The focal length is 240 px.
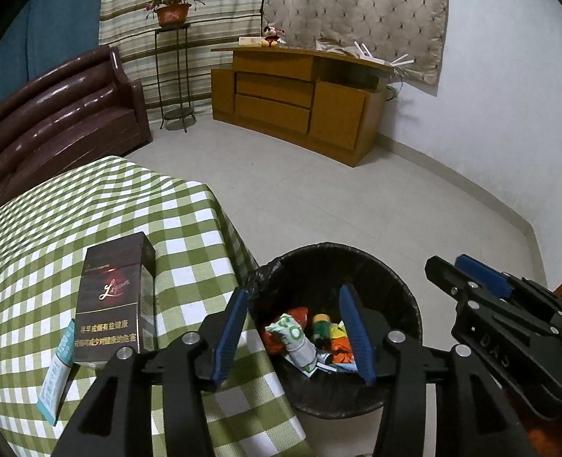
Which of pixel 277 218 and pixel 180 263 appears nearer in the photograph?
pixel 180 263

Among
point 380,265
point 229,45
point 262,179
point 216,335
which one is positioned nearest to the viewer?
point 216,335

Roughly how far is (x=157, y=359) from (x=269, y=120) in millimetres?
1658

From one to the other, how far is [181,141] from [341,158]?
114.3 centimetres

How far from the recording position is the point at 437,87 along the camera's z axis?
1.064m

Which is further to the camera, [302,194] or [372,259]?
[302,194]

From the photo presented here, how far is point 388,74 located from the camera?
1.189 m

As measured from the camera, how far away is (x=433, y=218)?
1.074m

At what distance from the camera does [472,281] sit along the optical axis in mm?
99

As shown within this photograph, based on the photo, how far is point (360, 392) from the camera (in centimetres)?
21.1

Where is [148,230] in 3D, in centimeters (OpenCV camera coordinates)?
(-10.7, 0.1, 16.8)

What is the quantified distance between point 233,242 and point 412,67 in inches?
62.86

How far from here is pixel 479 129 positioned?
102.4 centimetres

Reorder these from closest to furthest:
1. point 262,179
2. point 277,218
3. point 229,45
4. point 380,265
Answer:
point 380,265
point 277,218
point 262,179
point 229,45

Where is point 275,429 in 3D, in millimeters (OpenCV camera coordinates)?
(-4, 98, 83)

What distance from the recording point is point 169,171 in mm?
1265

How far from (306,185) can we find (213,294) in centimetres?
110.3

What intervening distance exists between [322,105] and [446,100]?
85.8 cm

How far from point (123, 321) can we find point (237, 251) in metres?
0.204

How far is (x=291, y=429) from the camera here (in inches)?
3.31

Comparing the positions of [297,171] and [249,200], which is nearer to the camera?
[249,200]

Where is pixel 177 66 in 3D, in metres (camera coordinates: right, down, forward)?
(-0.828, -1.271, 1.389)

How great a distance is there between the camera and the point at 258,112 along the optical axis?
152.3 centimetres
